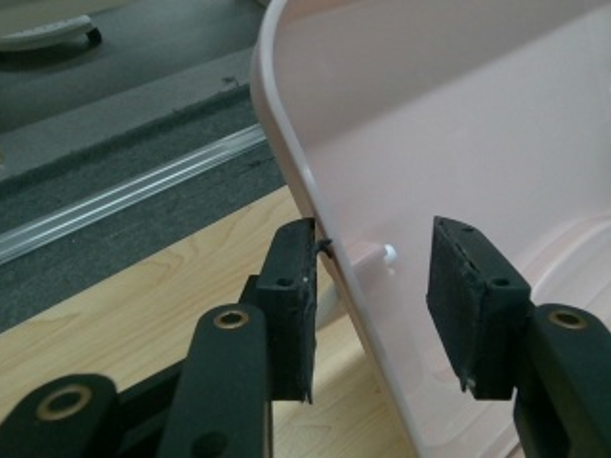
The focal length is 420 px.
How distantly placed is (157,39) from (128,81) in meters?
0.271

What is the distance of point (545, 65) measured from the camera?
0.184m

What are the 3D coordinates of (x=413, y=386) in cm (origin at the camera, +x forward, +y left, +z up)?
(13.7, -3.6, -5.3)

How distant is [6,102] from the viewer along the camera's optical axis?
140.8 cm

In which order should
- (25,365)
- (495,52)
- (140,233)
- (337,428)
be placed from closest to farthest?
1. (495,52)
2. (337,428)
3. (25,365)
4. (140,233)

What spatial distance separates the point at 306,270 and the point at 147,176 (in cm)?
122.6

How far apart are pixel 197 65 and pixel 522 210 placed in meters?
1.543

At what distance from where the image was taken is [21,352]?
0.968 ft

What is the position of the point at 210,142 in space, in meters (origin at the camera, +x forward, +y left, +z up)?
(1.289, 0.287, 0.266)

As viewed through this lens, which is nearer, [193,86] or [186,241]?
[186,241]

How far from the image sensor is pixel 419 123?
15.5 cm

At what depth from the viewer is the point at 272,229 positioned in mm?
356

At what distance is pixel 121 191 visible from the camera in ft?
3.871

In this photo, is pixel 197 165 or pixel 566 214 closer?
pixel 566 214

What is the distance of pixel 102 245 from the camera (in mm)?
1083

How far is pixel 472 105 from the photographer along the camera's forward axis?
167 mm

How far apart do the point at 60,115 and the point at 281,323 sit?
1558 millimetres

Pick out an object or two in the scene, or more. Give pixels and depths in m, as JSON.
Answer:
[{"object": "lid", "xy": [501, 144], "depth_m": 0.173}]
